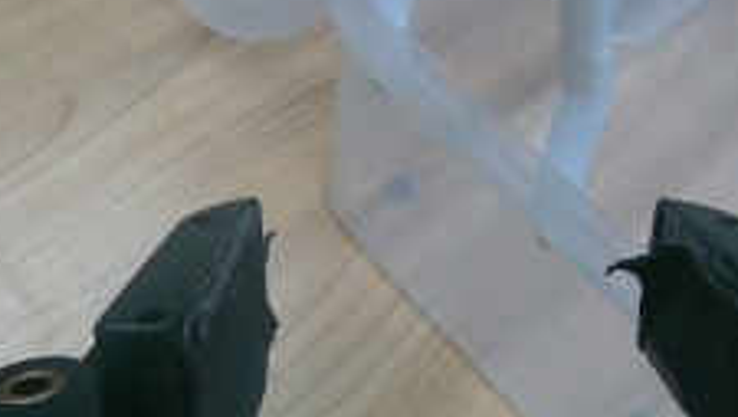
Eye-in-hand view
distance from camera to point column 60, row 103?
Roughly 10.7 inches from the viewpoint.
how far away is point column 27, row 60 from the camera in this shot
Approximately 11.0 inches.
What's the camera's distance to point column 280, row 165?
Point column 280, row 165 sits about 10.6 inches away.
Point column 710, row 323 is less than 7 inches from camera, true? Write 1 for yes and 0 for no.
1
Give the depth of point column 483, row 362 relative to the camera.
9.3 inches or so.
How far does point column 529, row 405 lie from the point of view of this shot?
About 9.0 inches.
Does point column 608, row 67 fall at a range of less than 10 inches from the camera? Write 1 for yes and 0 for no.
1
Find the real distance, not the image one, between point column 60, row 103 and point column 710, row 323.
roughly 9.8 inches
